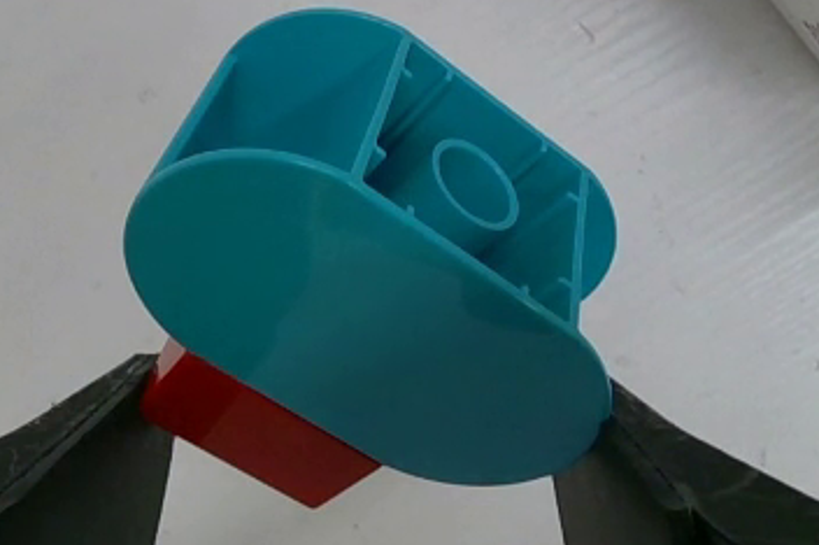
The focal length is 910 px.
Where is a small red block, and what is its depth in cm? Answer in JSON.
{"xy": [191, 401], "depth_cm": 12.6}
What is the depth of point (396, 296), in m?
0.101
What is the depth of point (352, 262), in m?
0.098
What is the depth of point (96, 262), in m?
0.289
